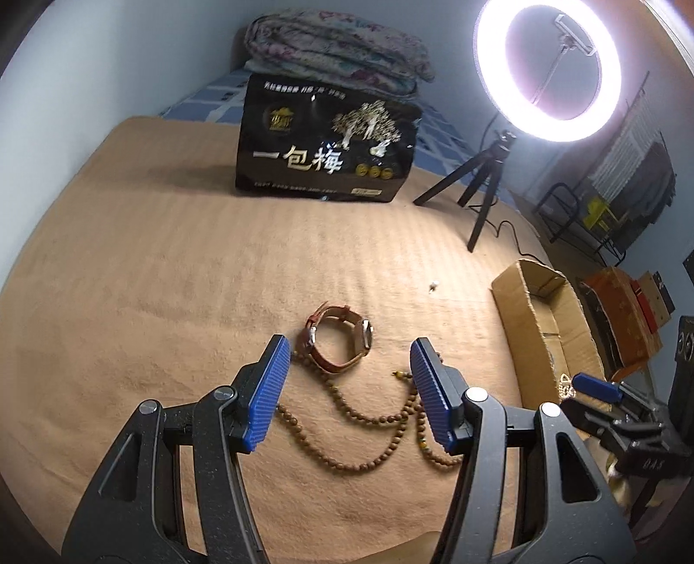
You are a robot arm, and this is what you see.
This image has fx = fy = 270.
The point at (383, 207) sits 392 mm from the camera.
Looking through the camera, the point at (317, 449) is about 174 mm away.
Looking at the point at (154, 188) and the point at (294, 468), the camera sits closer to the point at (294, 468).
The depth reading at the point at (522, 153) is 1548 mm.
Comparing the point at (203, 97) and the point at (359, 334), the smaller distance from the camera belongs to the point at (359, 334).
